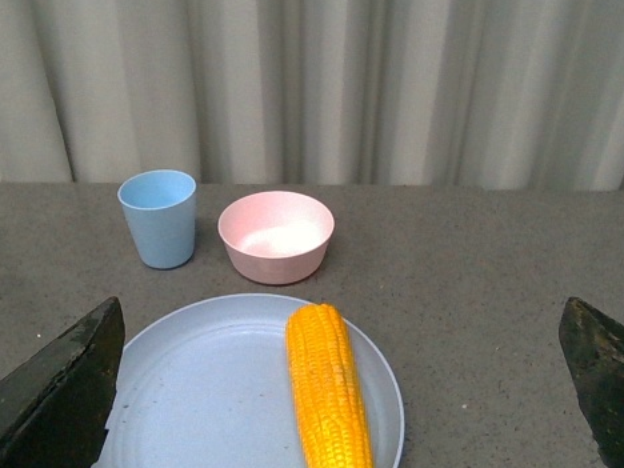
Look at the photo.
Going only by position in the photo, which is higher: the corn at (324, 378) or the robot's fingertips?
The robot's fingertips
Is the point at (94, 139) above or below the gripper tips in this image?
Above
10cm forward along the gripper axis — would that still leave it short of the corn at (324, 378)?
Yes
